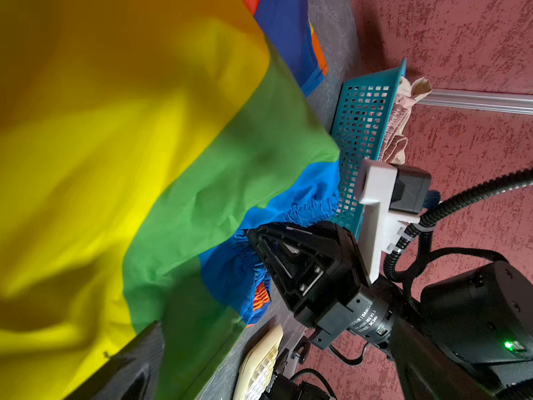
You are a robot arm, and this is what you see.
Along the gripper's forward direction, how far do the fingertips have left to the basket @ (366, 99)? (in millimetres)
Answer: roughly 404 millimetres
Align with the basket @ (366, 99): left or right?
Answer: right
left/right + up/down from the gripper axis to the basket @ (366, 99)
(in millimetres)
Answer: 175 millimetres to the right, 56 millimetres up
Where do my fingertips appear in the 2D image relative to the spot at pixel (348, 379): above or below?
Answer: above
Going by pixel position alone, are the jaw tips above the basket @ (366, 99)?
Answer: no
